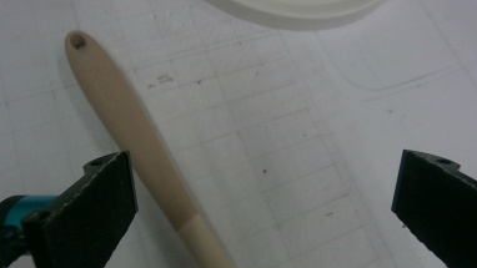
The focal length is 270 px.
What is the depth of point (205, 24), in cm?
18.3
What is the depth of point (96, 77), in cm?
14.5
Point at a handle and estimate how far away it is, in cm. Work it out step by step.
Location: (105, 86)
Endpoints: (140, 178), (169, 159)
Size in the image = √((169 - 140)² + (178 - 159)²) = 35 px
Real size ≈ 1.8 cm
Distance from the camera = focal length × real size / size in the image = 270 × 1.8 / 35 = 13.9 cm
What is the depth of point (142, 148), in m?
0.14
